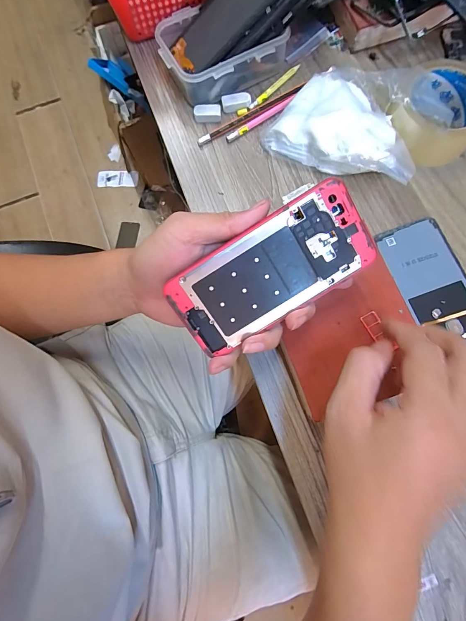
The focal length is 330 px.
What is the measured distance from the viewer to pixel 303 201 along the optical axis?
22.9 centimetres

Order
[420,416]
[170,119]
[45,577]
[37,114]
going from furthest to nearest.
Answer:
1. [37,114]
2. [170,119]
3. [45,577]
4. [420,416]

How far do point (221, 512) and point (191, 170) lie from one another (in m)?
0.42

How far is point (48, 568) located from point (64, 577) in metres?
0.01

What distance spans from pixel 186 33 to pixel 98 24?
3.174ft

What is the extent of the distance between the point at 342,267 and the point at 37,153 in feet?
4.59

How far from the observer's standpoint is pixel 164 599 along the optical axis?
0.38 m

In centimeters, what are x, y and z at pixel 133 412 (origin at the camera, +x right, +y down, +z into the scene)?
(-11.8, 12.0, 39.8)

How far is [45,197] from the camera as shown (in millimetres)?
1239

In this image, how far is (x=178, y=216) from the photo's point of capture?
24.4cm

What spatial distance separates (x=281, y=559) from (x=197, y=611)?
11.6 cm

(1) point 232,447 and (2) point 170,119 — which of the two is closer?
(2) point 170,119

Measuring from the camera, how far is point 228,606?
0.42m

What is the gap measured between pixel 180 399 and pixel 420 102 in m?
0.45

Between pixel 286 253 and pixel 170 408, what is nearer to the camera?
pixel 286 253

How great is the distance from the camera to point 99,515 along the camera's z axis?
0.29 metres

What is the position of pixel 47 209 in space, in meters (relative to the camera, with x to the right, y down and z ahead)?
(-0.701, -0.385, 1.248)

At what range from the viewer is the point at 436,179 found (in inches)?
13.83

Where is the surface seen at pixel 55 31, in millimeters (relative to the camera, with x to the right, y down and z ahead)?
(-754, -1192, 1370)

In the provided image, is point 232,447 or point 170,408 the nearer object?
point 170,408

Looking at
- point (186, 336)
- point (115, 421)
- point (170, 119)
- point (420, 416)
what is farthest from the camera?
point (186, 336)

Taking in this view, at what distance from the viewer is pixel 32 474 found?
0.27 meters

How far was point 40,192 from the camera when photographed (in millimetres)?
1247
